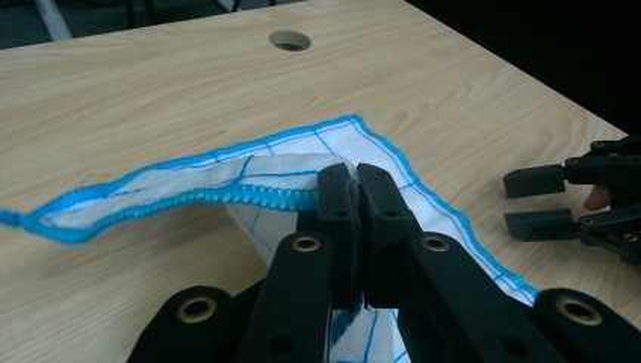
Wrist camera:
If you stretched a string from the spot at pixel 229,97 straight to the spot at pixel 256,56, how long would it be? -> roughly 7.9 centimetres
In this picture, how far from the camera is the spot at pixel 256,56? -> roughly 35.8 centimetres
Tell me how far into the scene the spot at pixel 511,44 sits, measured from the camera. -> roughly 52.2 centimetres
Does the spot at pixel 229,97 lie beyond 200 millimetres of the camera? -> yep
